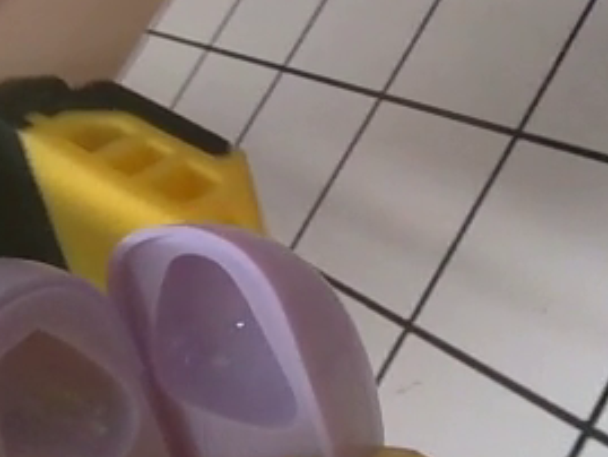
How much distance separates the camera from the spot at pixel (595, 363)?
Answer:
32.9 centimetres
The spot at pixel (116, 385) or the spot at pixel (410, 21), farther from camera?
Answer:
the spot at pixel (410, 21)
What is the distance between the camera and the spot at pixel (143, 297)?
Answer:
8.5 centimetres
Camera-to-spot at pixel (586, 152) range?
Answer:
37.3 centimetres
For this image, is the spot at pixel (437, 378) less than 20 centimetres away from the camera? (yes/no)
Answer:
no
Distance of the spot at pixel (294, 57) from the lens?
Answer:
55.8 centimetres
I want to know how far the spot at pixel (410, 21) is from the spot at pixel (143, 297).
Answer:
43.4 centimetres
